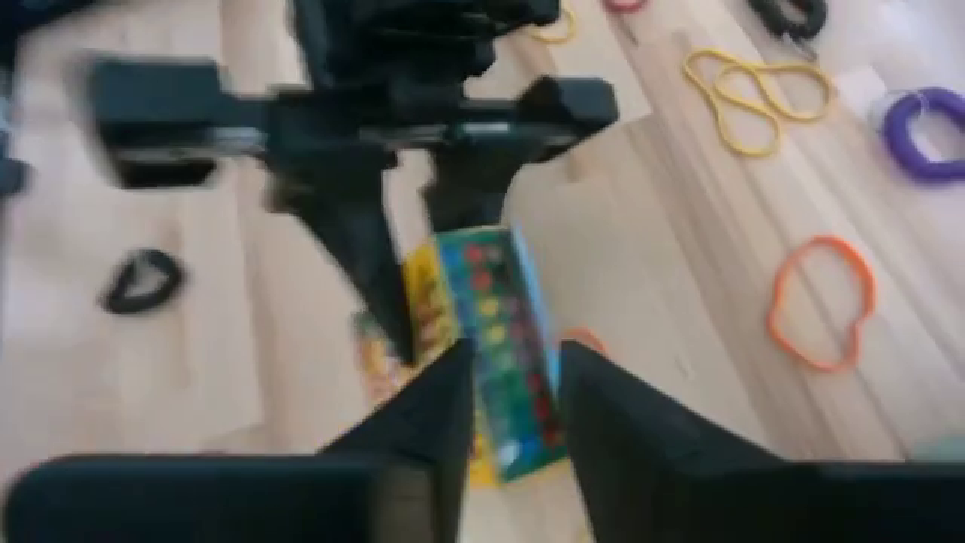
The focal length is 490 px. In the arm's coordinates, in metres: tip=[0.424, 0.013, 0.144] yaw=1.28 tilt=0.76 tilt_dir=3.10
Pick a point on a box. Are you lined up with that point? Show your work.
Box: pixel (486, 340)
Spot straight below the gripper: (539, 378)
Offset right in the picture ≈ -0.013 m
Offset up in the picture ≈ 0.010 m
Picture right, in the arm's axes = (cos(yaw), sin(yaw)) = (cos(1.28), sin(1.28)) = (0.287, 0.958)
Picture up, in the arm's axes = (-sin(yaw), cos(yaw)) = (-0.958, 0.287)
Move = offset right * picture right + offset up * picture up = -0.013 * (0.287, 0.958) + 0.010 * (-0.958, 0.287) = (-0.013, -0.010) m
Target = tip + move = (0.424, 0.013) + (-0.013, -0.010) = (0.411, 0.003) m
Distance to move = sqrt((-0.013)^2 + (-0.010)^2) = 0.016 m
Lined up (within 0.02 m)? 0.016 < 0.02, so yes
